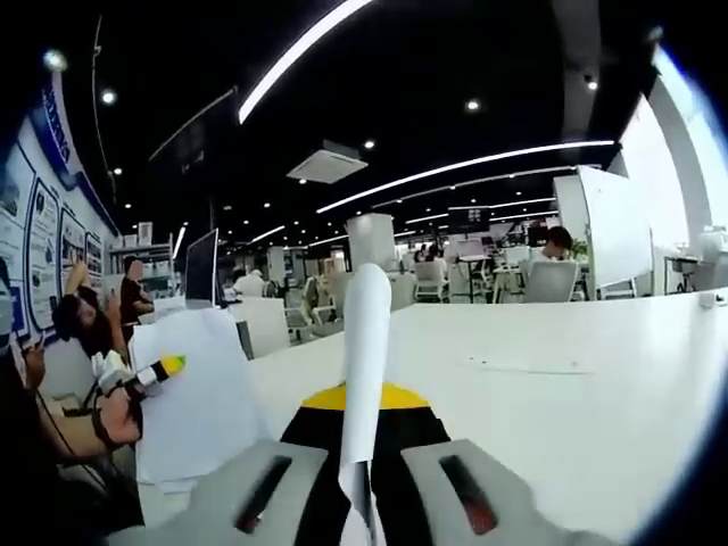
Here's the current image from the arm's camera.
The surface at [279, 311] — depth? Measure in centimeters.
Around 210.1 cm
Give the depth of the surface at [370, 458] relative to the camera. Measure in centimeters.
Around 6.2 cm
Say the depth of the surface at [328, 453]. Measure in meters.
Around 0.060 m
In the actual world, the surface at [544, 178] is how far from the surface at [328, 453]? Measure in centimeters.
Around 625.1 cm
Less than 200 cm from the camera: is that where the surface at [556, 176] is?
No
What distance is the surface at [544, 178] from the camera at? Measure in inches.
Around 159.9 in
